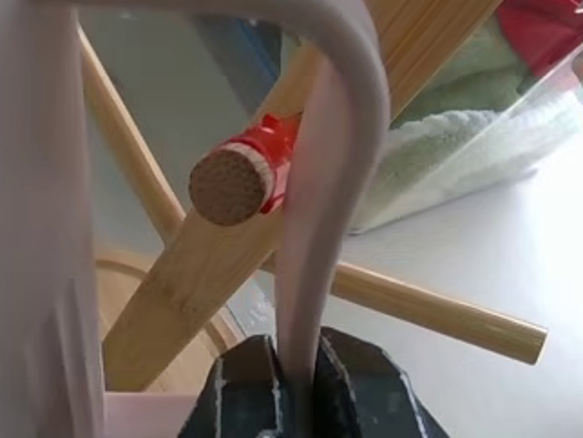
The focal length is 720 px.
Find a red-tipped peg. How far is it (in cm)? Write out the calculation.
Position in the image: (238, 176)
Opposite edges: (230, 137), (275, 205)
Size in the image = √((275 - 230)² + (205 - 137)²) = 82 px
Real size ≈ 1.2 cm
Distance from the camera = focal length · real size / size in the image = 720 · 1.2 / 82 = 10.5 cm
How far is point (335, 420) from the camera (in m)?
0.07
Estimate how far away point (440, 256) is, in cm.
38.1
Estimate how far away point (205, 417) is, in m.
0.08
